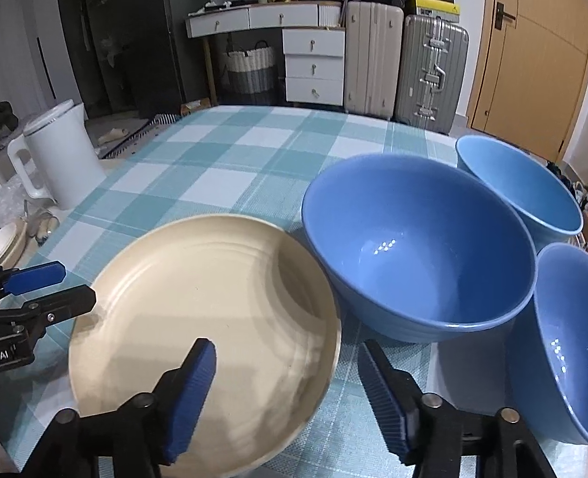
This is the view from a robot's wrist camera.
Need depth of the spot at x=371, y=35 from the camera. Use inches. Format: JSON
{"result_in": 50.8}
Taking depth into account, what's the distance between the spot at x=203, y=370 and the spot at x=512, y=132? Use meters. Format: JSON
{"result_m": 2.851}
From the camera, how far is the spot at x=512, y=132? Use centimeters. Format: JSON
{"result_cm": 185.5}
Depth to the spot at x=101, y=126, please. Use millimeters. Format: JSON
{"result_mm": 2088}
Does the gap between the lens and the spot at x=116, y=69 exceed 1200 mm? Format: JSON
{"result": true}
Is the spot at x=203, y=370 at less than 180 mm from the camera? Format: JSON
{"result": true}
